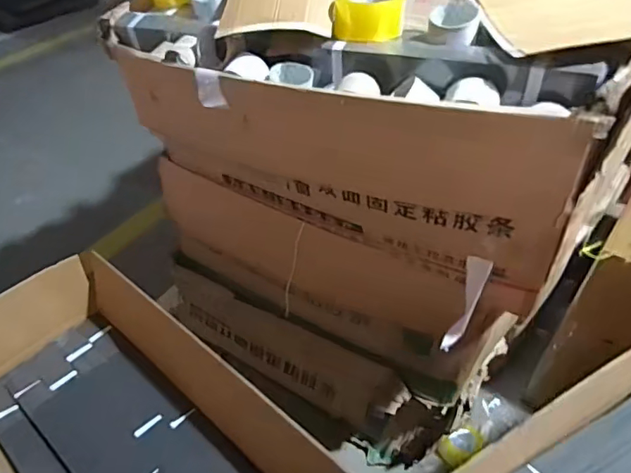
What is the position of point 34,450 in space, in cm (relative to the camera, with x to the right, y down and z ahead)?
(-66.5, 50.9, 115.2)

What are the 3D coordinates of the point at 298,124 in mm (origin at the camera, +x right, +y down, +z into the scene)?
(-35, -214, 1016)

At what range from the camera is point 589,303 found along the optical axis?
63.97 inches

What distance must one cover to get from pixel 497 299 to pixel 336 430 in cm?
84.5

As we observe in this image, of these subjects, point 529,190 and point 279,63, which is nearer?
point 529,190

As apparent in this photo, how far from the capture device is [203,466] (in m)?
1.177

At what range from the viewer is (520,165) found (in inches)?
34.45

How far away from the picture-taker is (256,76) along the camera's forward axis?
985mm

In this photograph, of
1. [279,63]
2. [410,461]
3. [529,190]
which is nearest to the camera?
[529,190]

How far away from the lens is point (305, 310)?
4.816ft

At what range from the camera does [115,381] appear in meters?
1.328

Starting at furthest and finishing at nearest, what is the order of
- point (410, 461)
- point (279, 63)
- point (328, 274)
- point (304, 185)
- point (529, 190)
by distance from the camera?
point (410, 461) > point (328, 274) > point (304, 185) > point (279, 63) > point (529, 190)

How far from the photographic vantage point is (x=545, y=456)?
124.8 centimetres

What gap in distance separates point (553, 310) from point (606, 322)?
14.86 inches

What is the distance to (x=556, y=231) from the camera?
0.938 metres

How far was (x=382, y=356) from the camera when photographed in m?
1.463

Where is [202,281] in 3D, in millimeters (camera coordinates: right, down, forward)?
(-417, 167, 1877)

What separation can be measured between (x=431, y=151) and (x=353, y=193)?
0.674 ft

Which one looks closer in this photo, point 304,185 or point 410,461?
point 304,185

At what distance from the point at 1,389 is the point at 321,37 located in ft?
3.771

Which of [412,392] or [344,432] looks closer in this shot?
[412,392]

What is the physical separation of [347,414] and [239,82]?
1.165 meters

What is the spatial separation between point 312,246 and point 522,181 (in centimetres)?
62.8
